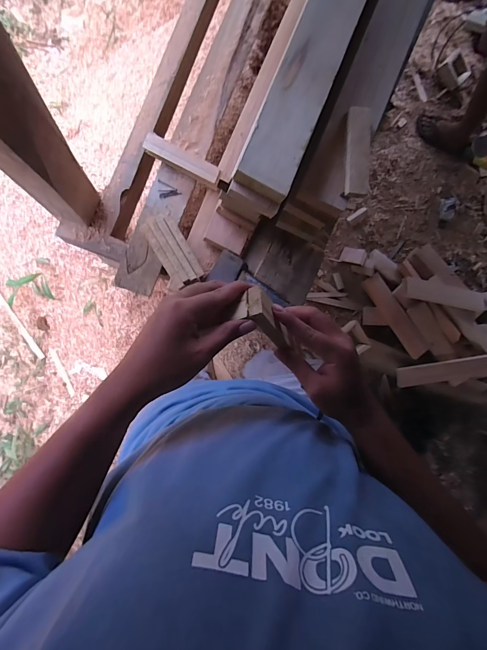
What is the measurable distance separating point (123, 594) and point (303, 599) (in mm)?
104

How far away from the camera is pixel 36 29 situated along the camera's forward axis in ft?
5.504

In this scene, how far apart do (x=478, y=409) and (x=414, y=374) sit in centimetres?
36.3

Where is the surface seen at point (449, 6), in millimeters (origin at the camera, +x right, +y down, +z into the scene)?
(902, -1391, 1419)

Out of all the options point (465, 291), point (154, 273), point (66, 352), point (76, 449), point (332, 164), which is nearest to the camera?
point (76, 449)

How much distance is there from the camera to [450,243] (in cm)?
149.7

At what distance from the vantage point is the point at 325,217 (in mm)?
544

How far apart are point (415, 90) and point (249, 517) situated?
5.968 feet

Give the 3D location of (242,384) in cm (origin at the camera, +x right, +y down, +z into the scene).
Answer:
(-0.1, 10.5, 57.2)

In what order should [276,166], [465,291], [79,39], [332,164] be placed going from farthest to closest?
[79,39] → [465,291] → [332,164] → [276,166]

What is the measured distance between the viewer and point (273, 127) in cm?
45.0

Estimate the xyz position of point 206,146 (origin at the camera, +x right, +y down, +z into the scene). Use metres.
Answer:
(-0.076, -0.363, 0.662)

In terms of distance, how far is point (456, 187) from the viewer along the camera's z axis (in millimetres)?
1471

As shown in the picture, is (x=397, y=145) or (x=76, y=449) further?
(x=397, y=145)

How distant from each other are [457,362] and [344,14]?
1.294 m

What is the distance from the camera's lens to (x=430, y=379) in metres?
1.390

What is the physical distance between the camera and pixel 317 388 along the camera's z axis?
1.228 ft

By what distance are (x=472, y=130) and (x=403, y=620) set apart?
175.8 cm

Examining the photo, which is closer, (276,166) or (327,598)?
(327,598)

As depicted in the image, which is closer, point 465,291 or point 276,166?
point 276,166

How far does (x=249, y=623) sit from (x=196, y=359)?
0.202m

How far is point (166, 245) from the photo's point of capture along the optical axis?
626 mm

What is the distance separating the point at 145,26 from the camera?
1.518m
